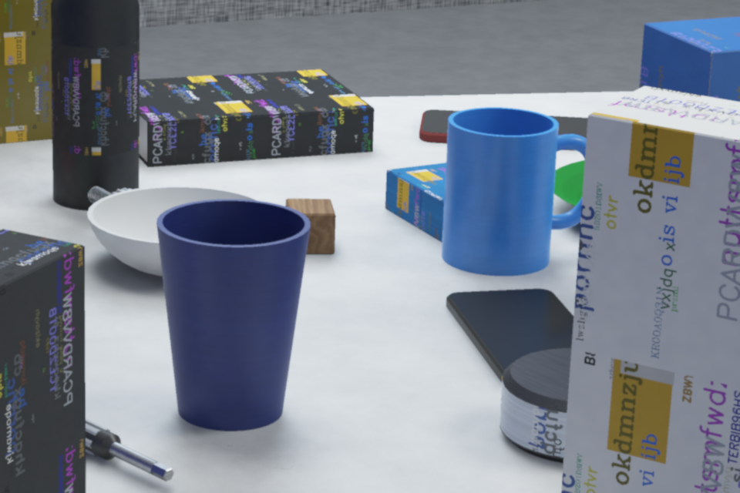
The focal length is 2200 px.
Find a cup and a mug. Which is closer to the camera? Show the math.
Cup: pixel (232, 307), depth ≈ 113.7 cm
Mug: pixel (502, 190), depth ≈ 139.9 cm
Compare the depths: 113.7 < 139.9
Answer: cup
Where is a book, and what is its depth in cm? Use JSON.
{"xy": [250, 118], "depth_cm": 163.3}
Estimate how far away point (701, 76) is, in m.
1.260
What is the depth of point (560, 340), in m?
1.289
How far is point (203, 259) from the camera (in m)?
1.127
